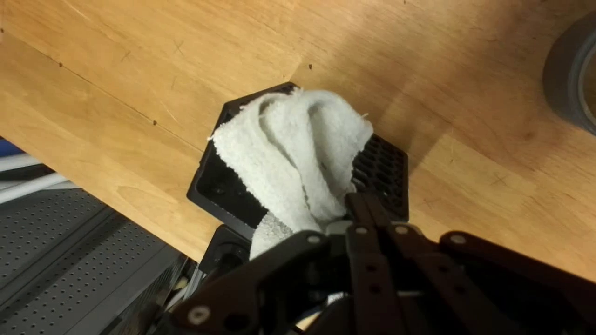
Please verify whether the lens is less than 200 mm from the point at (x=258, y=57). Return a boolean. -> False
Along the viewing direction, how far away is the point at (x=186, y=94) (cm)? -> Approx. 36.8 cm
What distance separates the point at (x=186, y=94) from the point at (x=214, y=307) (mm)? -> Approx. 320 mm
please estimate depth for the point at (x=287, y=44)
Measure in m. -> Approx. 0.319 m
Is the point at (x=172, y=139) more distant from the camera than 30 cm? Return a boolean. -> True
